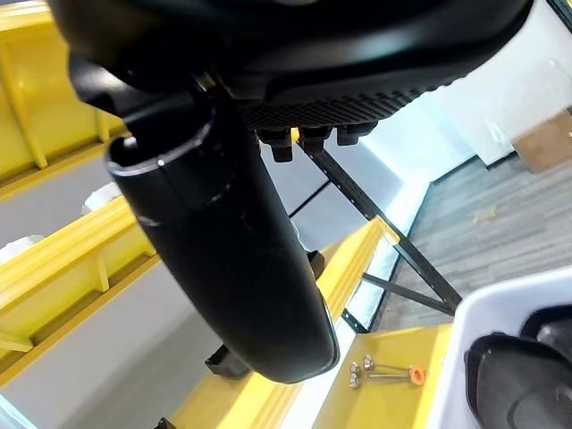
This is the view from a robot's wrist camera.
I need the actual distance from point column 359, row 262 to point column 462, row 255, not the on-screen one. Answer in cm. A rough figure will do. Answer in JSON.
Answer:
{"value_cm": 96}
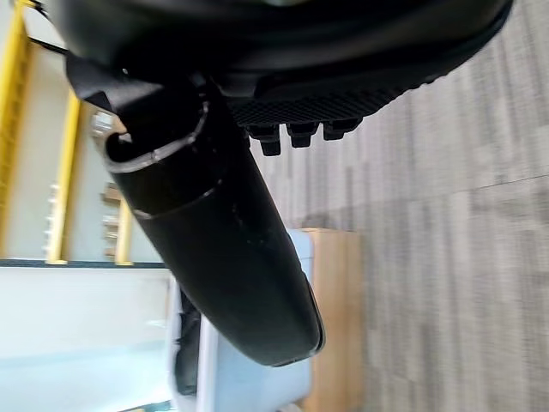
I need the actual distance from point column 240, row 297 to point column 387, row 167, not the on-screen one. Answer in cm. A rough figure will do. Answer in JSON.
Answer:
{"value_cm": 77}
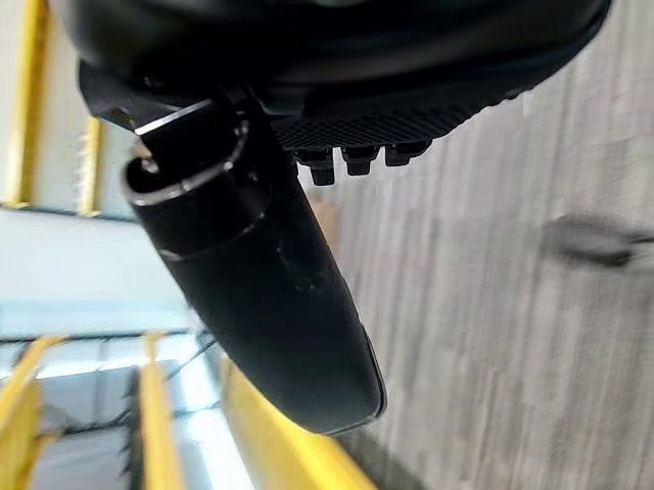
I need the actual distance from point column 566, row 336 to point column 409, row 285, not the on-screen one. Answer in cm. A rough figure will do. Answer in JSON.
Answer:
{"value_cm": 35}
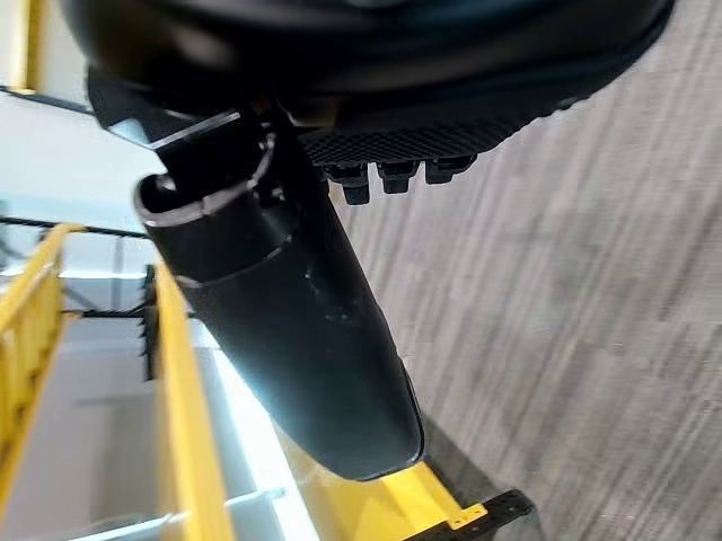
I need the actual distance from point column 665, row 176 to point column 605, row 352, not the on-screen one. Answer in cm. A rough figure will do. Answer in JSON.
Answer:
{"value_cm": 28}
